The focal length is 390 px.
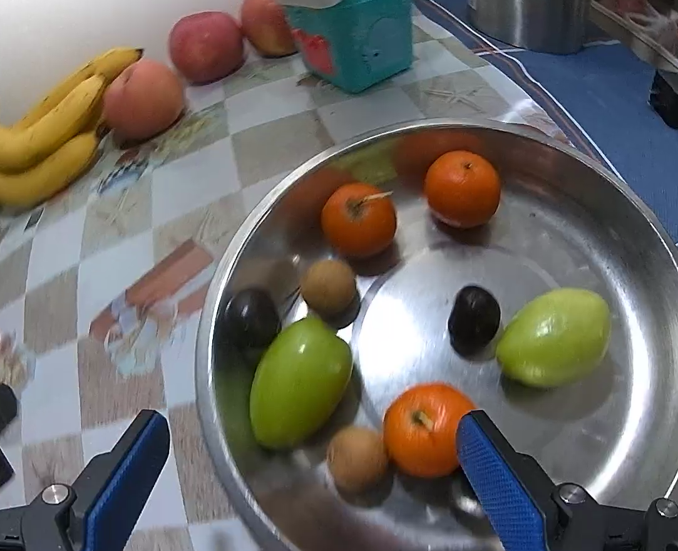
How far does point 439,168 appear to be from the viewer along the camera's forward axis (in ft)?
0.596

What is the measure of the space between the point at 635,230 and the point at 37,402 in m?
0.373

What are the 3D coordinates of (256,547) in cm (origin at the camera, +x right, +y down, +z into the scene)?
(-3.5, 12.0, 13.7)

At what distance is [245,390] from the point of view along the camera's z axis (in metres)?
0.157

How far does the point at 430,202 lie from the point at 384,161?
0.035m

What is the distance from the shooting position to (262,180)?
0.237 metres

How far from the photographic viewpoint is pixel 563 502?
0.063 metres

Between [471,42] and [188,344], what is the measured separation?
341 millimetres

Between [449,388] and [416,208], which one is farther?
[416,208]

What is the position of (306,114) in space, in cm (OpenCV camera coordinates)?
(-2.2, -11.9, 26.6)

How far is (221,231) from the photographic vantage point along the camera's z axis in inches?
8.78

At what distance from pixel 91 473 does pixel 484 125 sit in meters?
0.225

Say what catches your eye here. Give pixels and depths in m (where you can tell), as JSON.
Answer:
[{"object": "long green fruit", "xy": [298, 379], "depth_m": 0.141}, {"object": "wide round steel basin", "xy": [650, 265]}, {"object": "small brown round fruit", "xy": [357, 458], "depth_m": 0.132}, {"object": "orange mandarin", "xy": [421, 429], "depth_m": 0.126}, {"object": "table", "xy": [112, 230], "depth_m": 0.244}]

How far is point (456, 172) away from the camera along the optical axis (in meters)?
0.176

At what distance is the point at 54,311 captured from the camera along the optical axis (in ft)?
0.724

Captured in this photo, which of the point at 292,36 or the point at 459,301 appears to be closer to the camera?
the point at 459,301

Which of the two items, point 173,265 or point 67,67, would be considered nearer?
point 173,265

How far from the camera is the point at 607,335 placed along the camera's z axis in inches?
5.03
